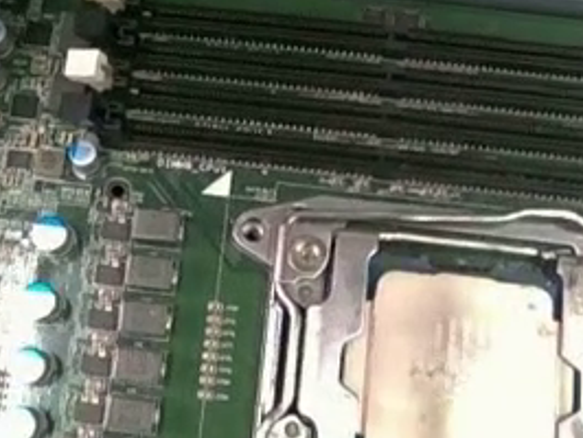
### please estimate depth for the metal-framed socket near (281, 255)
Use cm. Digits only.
19.7

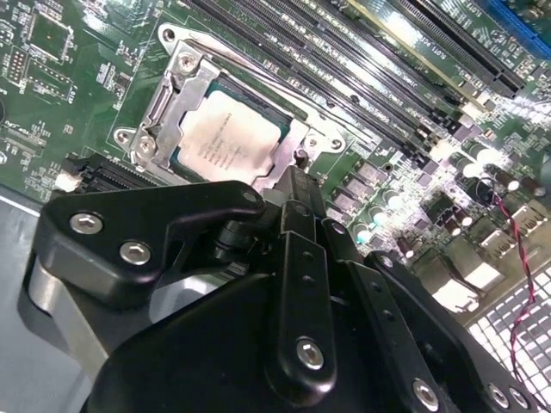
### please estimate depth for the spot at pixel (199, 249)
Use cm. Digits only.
10.6

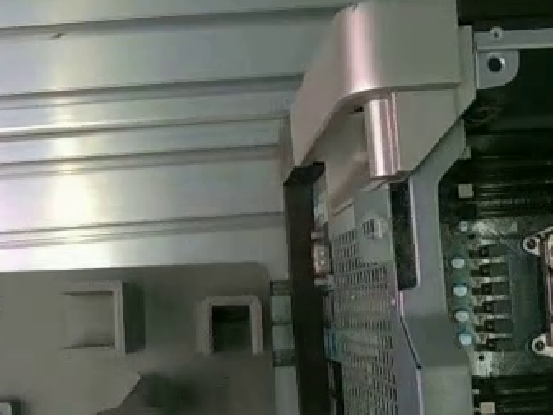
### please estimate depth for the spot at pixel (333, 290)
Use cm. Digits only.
32.7

